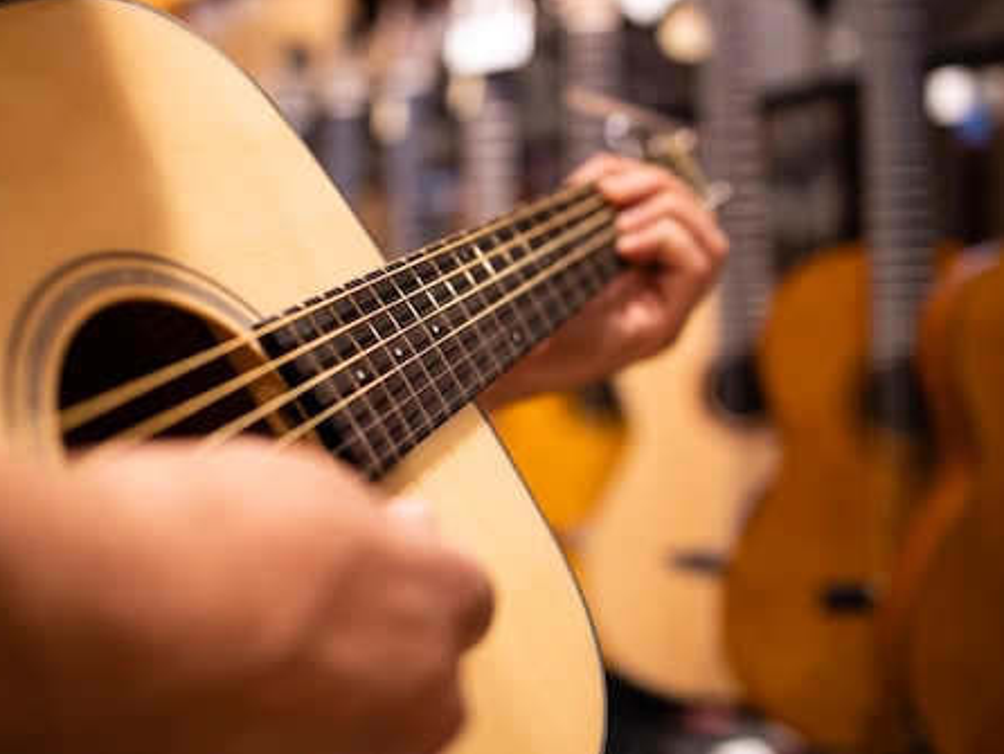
camera to the guitar body at pixel (x=671, y=523) distance pls
I need it in m. Roughly is fine.
Answer: 1.9
In this image, is the classical guitar at pixel (x=710, y=354) over 0.8 m away from the camera? True or false?
Answer: true
distance camera the surface at (x=978, y=521)
I need it in m. Roughly is fine.
Answer: 1.5
